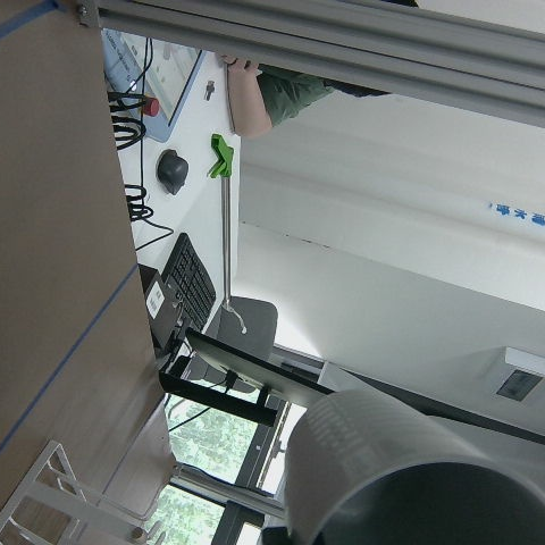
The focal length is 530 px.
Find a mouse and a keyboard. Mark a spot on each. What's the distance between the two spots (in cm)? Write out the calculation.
Mouse: at (172, 169), depth ≈ 100.8 cm
Keyboard: at (184, 275), depth ≈ 127.2 cm
Difference in the image plane ≈ 20.2 cm
Depth difference = 127.2 − 100.8 = 26.4 cm
Total distance = √(difference in the image plane² + depth difference²) = √(20.2² + 26.4²) = 33.2 cm
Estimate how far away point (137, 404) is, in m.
0.991
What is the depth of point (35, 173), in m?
0.514
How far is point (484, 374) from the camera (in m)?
2.626
